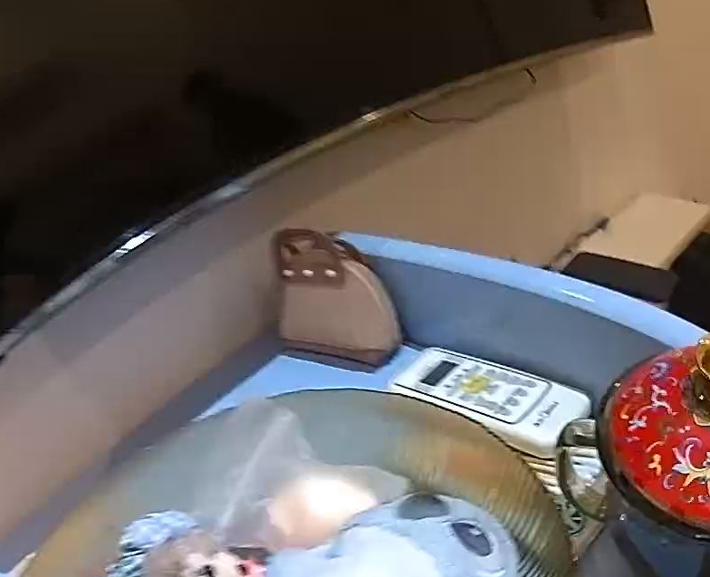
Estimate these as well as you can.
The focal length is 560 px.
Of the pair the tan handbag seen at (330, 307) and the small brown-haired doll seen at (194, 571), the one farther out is the tan handbag.
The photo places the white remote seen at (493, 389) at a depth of 34.5 centimetres.
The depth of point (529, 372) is 35.9 centimetres.
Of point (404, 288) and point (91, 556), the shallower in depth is point (91, 556).
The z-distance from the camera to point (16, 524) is 40.1 centimetres.
